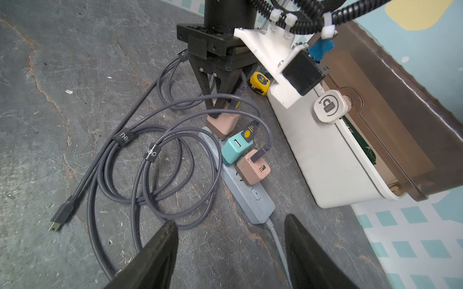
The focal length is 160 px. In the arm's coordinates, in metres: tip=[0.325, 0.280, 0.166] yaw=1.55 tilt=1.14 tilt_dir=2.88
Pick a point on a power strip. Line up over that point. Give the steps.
Power strip: at (252, 200)
Going straight down, the gripper lands at: (173, 248)
Offset right in the image ≈ 0.105 m
Offset up in the image ≈ 0.063 m
Image right, in the arm's axes = (cos(yaw), sin(yaw)) = (cos(1.55), sin(1.55)) = (0.021, 1.000)
Image up, in the arm's axes = (-sin(yaw), cos(yaw)) = (-1.000, 0.021)
Move = offset right × image right + offset up × image up = 0.105 × (0.021, 1.000) + 0.063 × (-1.000, 0.021) = (-0.061, 0.106) m
New position = tip + move = (0.325, 0.280) + (-0.061, 0.106) = (0.264, 0.386) m
Distance to move = √((-0.061)² + 0.106²) = 0.122 m
Already lined up (within 0.02 m)? 0.122 ≥ 0.02, so no
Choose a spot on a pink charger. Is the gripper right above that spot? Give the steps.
Pink charger: at (222, 127)
Going straight down, the gripper lands at: (173, 248)
Offset right in the image ≈ 0.028 m
Offset up in the image ≈ 0.142 m
Image right, in the arm's axes = (cos(yaw), sin(yaw)) = (cos(1.55), sin(1.55)) = (0.021, 1.000)
Image up, in the arm's axes = (-sin(yaw), cos(yaw)) = (-1.000, 0.021)
Move = offset right × image right + offset up × image up = 0.028 × (0.021, 1.000) + 0.142 × (-1.000, 0.021) = (-0.141, 0.031) m
New position = tip + move = (0.325, 0.280) + (-0.141, 0.031) = (0.184, 0.311) m
Distance to move = √((-0.141)² + 0.031²) = 0.144 m
Lined up (within 0.02 m)? 0.144 ≥ 0.02, so no
